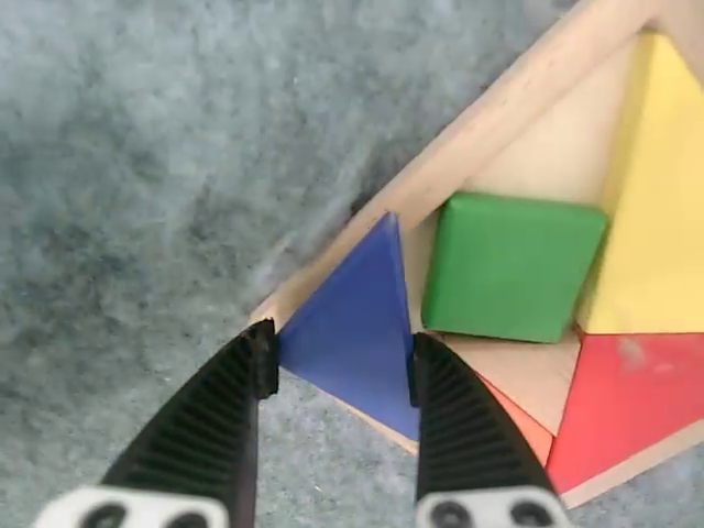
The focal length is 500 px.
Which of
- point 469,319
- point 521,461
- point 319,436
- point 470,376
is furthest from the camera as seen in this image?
point 319,436

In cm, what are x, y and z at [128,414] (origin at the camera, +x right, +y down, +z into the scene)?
(-6.9, 4.9, 15.8)

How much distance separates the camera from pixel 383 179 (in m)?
0.118

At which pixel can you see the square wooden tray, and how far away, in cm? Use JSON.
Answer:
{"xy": [495, 121], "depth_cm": 10.4}

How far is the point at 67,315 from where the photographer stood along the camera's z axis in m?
0.141

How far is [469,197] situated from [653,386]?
0.252 feet

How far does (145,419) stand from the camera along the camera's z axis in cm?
15.9

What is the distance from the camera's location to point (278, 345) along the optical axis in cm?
12.2

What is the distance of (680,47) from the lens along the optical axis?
3.77 inches

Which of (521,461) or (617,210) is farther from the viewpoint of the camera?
(617,210)

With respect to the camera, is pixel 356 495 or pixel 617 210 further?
pixel 356 495

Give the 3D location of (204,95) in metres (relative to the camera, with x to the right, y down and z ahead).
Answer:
(-0.032, -0.036, 0.111)

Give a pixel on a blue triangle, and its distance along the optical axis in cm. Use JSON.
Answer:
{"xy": [352, 319], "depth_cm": 11.5}

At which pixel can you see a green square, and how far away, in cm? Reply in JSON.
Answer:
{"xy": [510, 265], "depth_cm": 11.7}

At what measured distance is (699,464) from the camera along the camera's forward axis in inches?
6.49

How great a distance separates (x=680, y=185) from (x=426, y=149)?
5.6 centimetres

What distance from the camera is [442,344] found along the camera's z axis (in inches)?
4.50

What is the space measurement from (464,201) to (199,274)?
2.80 inches

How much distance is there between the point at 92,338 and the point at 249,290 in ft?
0.163

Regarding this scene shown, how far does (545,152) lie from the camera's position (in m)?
0.111
